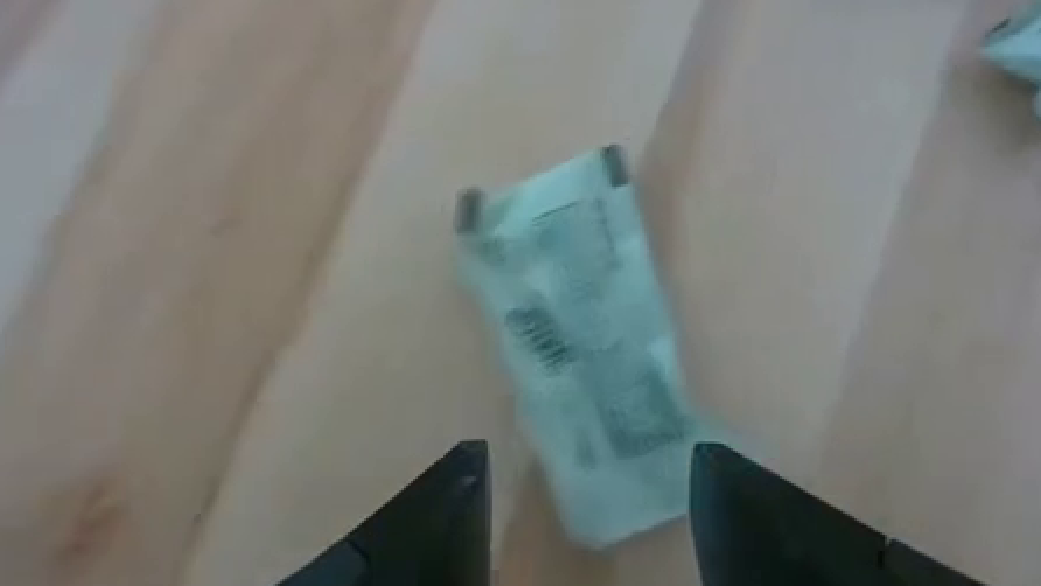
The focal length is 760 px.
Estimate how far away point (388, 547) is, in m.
0.073
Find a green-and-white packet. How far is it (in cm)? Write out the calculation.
Pixel: (556, 262)
Endpoints: (530, 180), (644, 528)
Size in the image = √((644 − 530)² + (528 − 180)²) = 366 px
Real size ≈ 6.1 cm
Depth = focal length × real size ÷ size in the image = 760 × 6.1 ÷ 366 = 12.7 cm
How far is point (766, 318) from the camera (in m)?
0.130
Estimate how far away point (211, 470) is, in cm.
12.0
